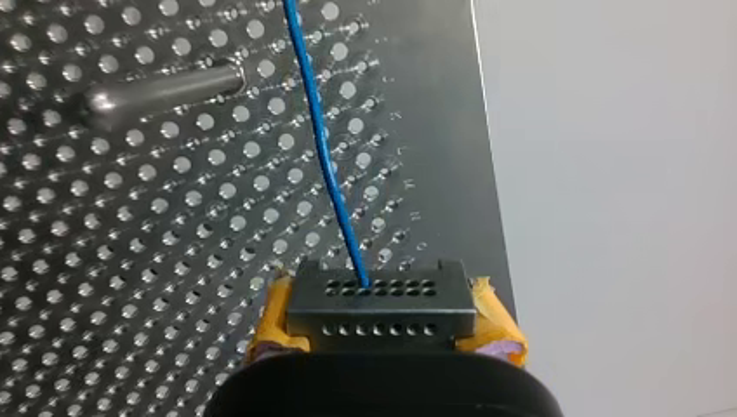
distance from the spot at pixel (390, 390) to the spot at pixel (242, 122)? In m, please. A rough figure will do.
Somewhere around 0.23 m.

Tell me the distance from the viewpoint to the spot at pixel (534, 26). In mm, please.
Depth: 282 mm.

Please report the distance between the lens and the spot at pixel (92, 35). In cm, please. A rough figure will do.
27 cm, roughly.

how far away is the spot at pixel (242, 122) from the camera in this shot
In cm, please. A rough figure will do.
29 cm from the camera.

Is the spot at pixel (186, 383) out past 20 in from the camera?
no

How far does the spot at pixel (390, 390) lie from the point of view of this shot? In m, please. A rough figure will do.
Looks like 0.08 m.

